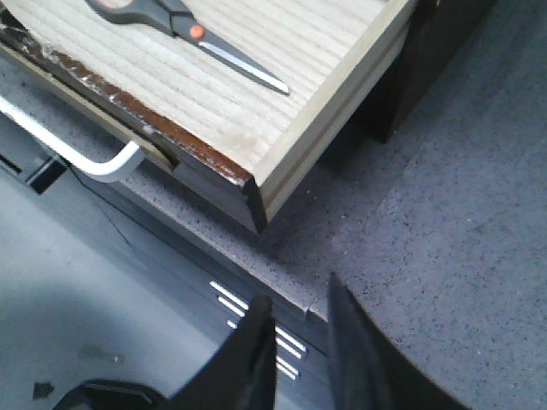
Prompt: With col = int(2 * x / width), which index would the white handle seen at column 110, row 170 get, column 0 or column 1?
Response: column 0

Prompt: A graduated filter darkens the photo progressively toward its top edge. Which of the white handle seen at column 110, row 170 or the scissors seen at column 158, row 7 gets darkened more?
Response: the scissors

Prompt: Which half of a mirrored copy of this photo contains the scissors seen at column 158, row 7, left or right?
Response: right

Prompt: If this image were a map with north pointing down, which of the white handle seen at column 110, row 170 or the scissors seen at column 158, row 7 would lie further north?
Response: the white handle

